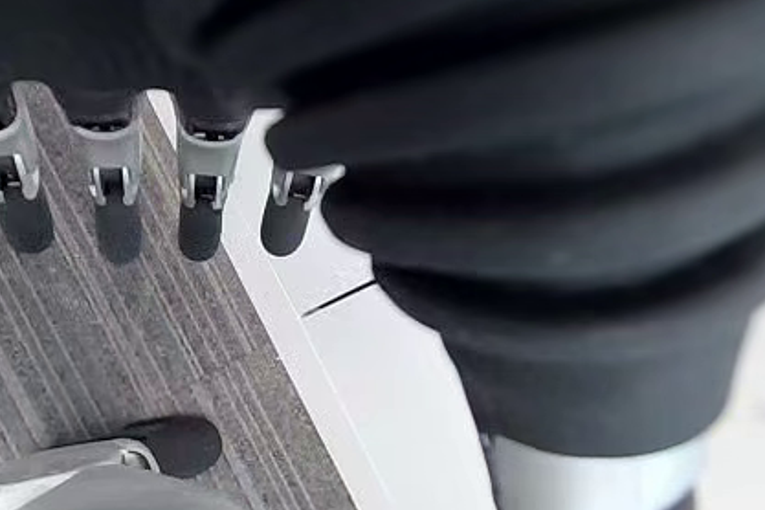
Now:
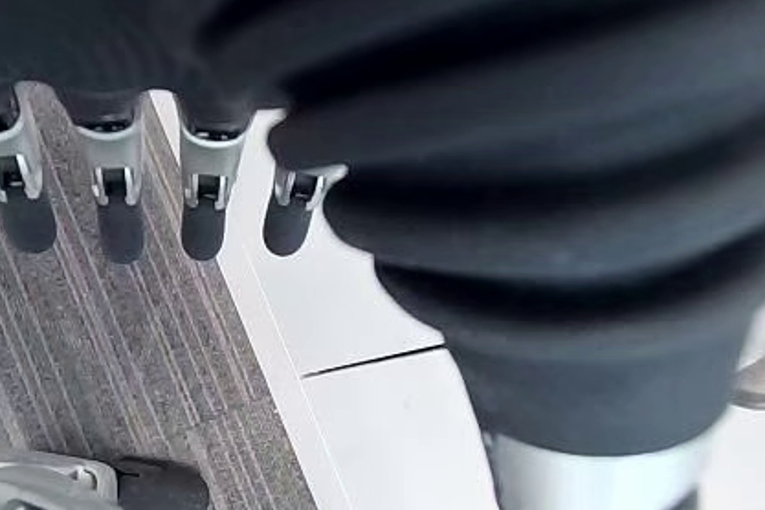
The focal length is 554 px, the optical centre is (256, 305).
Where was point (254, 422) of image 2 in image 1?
[257, 371]
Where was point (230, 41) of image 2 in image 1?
on the gripper
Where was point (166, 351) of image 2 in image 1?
[163, 306]
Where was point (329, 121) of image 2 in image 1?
on the gripper
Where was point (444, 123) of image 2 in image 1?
on the gripper
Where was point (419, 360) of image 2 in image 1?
hidden
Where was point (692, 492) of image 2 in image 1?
on the gripper
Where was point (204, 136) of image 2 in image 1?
on the gripper
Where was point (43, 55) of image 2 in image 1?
on the gripper
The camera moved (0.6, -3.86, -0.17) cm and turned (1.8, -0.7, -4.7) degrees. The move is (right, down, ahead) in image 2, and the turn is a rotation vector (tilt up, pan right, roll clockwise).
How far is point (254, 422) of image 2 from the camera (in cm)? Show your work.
Match in image 1: (257, 371)
Lens distortion: small
Without the rotation = (257, 371) rotated by (-1.8, 0.7, 4.7) degrees = (258, 389)
Disparity in y = 389 − 422 = -33 px
Pixels from centre = 389 − 305 = 84 px
Depth = (focal length × move down − pixels from centre × move ahead) / disparity = (554 × (-3.86) − 84 × (-0.17)) / (-33) = (-2138.44 − (-14.28)) / (-33) = -2124.16 / (-33) = 64.4 cm
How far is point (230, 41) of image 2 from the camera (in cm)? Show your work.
Match in image 1: it moves with the camera, so can't triangulate
Depth by eye ≈ 6.9 cm
